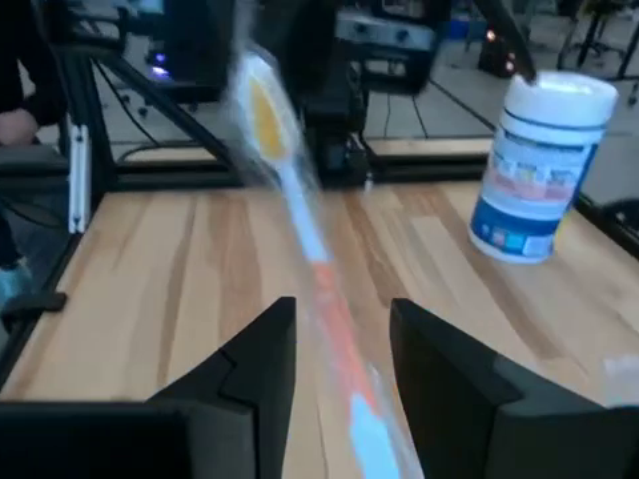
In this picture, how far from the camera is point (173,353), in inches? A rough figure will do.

roughly 16 inches

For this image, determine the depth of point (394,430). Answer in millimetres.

roughly 358 millimetres

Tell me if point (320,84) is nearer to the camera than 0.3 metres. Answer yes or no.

yes

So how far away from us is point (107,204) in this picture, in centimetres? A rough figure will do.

roughly 63 centimetres

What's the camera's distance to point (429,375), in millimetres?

roughly 80 millimetres

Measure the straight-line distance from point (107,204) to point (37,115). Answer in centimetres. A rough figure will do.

roughly 64 centimetres

